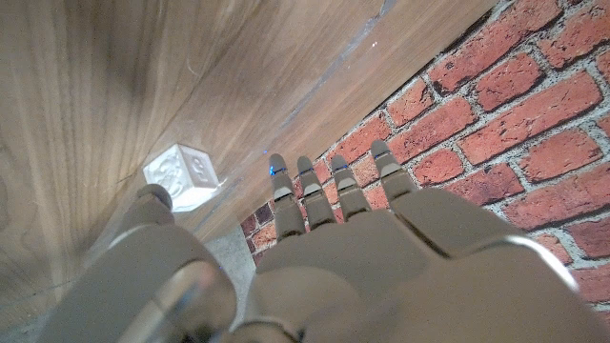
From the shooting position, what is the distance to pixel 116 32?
4.87 inches

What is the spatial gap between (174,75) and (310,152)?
0.386 meters

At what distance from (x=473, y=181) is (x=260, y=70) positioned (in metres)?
0.445

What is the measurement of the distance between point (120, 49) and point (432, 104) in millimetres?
493

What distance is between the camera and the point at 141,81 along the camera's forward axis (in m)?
0.155

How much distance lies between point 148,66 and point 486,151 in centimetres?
52.0

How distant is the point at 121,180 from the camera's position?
24.0 centimetres

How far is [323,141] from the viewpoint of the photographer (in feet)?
1.683

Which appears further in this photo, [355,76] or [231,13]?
[355,76]

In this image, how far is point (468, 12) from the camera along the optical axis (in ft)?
1.100

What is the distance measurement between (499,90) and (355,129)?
0.881 feet

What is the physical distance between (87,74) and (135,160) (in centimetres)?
10.8

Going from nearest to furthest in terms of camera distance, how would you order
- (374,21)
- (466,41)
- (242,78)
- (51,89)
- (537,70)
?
(51,89) < (242,78) < (374,21) < (537,70) < (466,41)

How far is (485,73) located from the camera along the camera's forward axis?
38.4 cm

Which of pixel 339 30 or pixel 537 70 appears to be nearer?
pixel 339 30

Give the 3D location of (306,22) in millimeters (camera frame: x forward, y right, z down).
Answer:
(187, 5, -125)

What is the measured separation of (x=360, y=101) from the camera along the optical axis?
41.5cm

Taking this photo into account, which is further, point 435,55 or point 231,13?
point 435,55

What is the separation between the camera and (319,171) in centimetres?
61.7

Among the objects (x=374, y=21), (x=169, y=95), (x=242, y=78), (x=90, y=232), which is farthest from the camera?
(x=90, y=232)

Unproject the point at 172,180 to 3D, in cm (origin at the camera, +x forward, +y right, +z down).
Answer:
(23.1, -13.9, 0.4)

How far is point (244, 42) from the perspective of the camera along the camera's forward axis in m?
0.173

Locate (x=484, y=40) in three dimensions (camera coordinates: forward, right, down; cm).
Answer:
(37.8, 32.8, -22.3)
